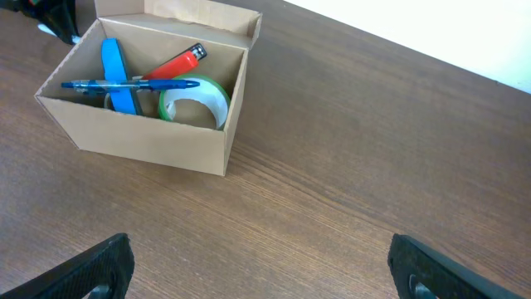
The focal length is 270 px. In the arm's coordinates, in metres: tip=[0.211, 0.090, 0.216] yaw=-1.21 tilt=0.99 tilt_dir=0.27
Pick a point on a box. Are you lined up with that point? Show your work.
Box: pixel (155, 26)
Going straight down, the gripper lands at: (232, 293)
Gap right in the image ≈ -0.125 m
Gap up in the image ≈ 0.297 m
Image right, in the arm's axes = (cos(yaw), sin(yaw)) = (cos(-1.21), sin(-1.21)) = (0.353, -0.936)
Image up, in the arm's axes = (-sin(yaw), cos(yaw)) = (0.936, 0.353)
Move = gap right × image right + gap up × image up = -0.125 × (0.353, -0.936) + 0.297 × (0.936, 0.353) = (0.234, 0.222) m
New position = tip + move = (0.211, 0.090) + (0.234, 0.222) = (0.445, 0.312) m
Distance to move = √(0.234² + 0.222²) = 0.323 m
Lined up (within 0.02 m)? 0.323 ≥ 0.02, so no
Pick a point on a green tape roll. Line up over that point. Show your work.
Green tape roll: pixel (209, 94)
Going straight down, the gripper lands at: (232, 293)
Gap right in the image ≈ -0.049 m
Gap up in the image ≈ 0.235 m
Image right, in the arm's axes = (cos(yaw), sin(yaw)) = (cos(-1.21), sin(-1.21)) = (0.353, -0.936)
Image up, in the arm's axes = (-sin(yaw), cos(yaw)) = (0.936, 0.353)
Move = gap right × image right + gap up × image up = -0.049 × (0.353, -0.936) + 0.235 × (0.936, 0.353) = (0.203, 0.129) m
New position = tip + move = (0.211, 0.090) + (0.203, 0.129) = (0.414, 0.219) m
Distance to move = √(0.203² + 0.129²) = 0.241 m
Lined up before the move (within 0.02 m)? 0.241 ≥ 0.02, so no
